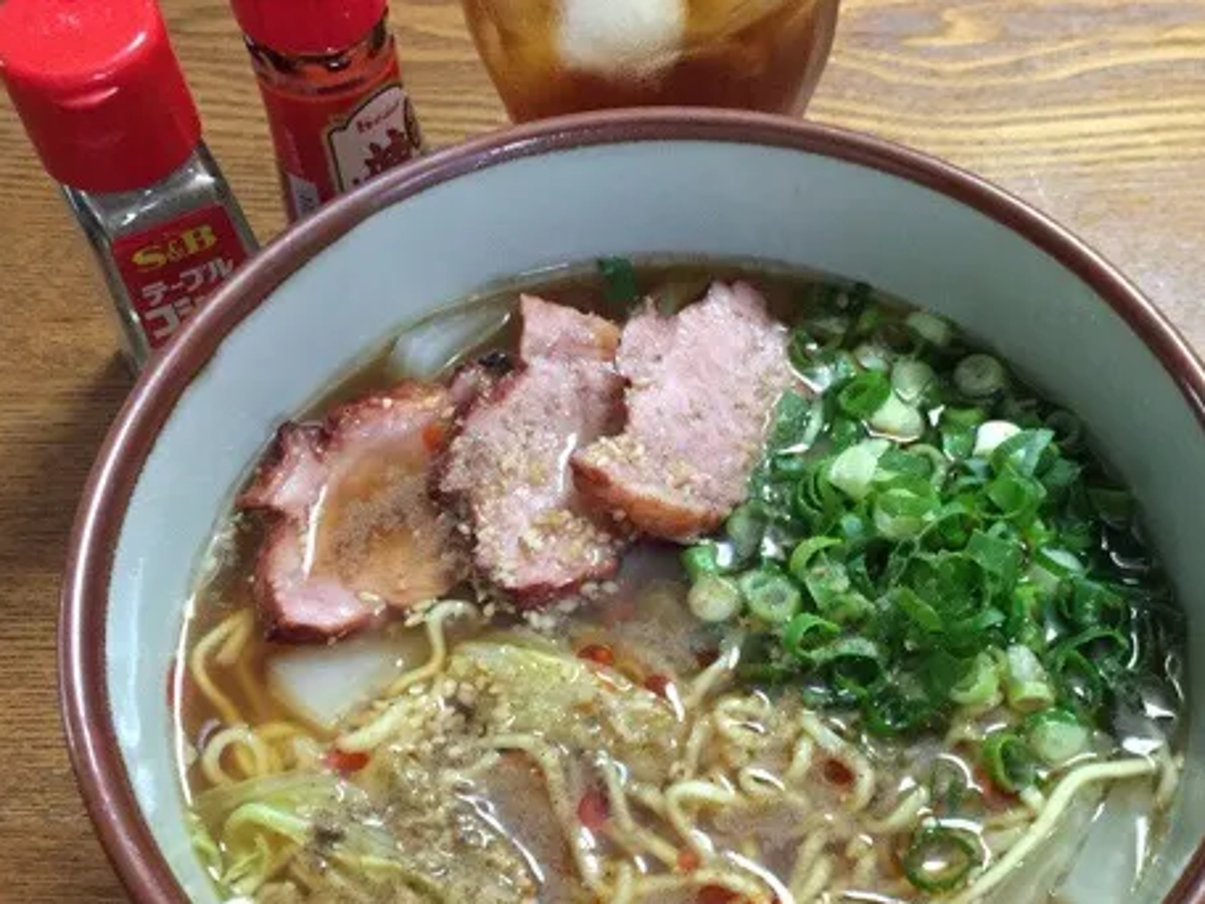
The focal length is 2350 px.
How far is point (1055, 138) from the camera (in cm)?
45.0
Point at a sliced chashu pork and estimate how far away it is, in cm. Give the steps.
Pixel: (537, 458)
Edge pixels: (519, 603), (561, 305)
Size in pixels = √((561 - 519)² + (603 - 305)²) = 301 px
True size ≈ 5.0 cm
Distance from the camera = focal length · true size / size in pixels = 2350 · 5.0 / 301 = 39.0 cm
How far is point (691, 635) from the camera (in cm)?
38.4
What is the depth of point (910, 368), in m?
0.403
